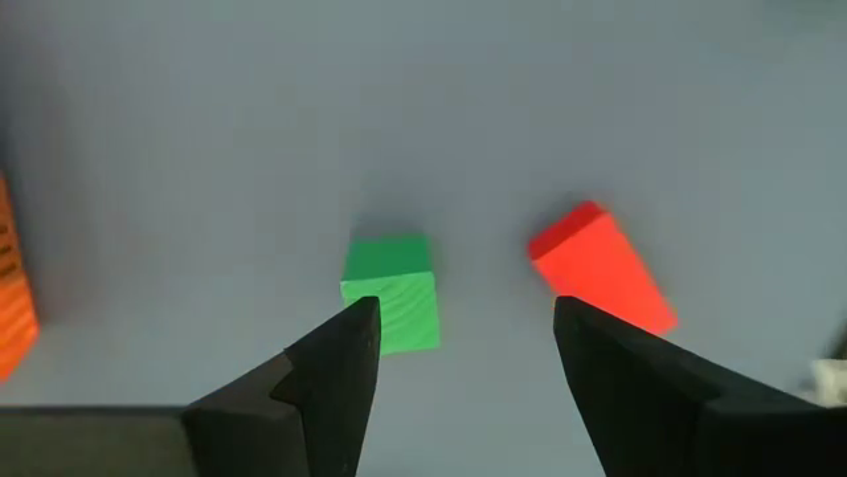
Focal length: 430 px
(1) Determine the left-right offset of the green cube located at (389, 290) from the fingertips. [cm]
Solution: 2.3 centimetres left
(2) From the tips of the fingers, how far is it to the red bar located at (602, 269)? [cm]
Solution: ~8.6 centimetres
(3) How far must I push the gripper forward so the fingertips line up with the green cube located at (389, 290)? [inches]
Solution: ~1.5 inches
